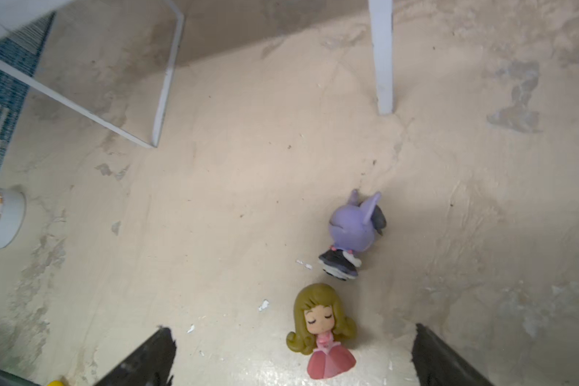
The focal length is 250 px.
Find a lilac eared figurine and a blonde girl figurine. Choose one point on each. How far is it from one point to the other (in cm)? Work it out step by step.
Lilac eared figurine: pixel (357, 221), depth ≈ 16.9 cm
Blonde girl figurine: pixel (323, 325), depth ≈ 16.9 cm
Difference in the image plane ≈ 7.1 cm
Depth difference = 16.9 - 16.9 = 0.0 cm
Total distance = √(difference in the image plane² + depth difference²) = √(7.1² + 0.0²) = 7.1 cm
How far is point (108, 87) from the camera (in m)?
0.40
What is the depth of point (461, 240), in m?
0.17
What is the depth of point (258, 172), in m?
0.25
